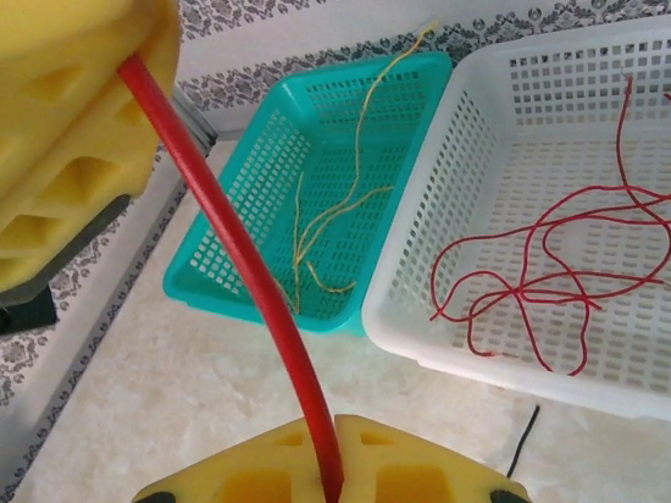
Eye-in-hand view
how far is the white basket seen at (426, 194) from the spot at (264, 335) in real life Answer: roughly 25.9 centimeters
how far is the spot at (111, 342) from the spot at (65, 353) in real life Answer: roughly 10.4 centimeters
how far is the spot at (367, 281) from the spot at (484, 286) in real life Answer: roughly 13.2 centimeters
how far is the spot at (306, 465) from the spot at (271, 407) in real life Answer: roughly 47.1 centimeters
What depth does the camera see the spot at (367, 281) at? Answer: roughly 41.4 centimeters
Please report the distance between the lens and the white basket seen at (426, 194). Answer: roughly 45.9 centimeters
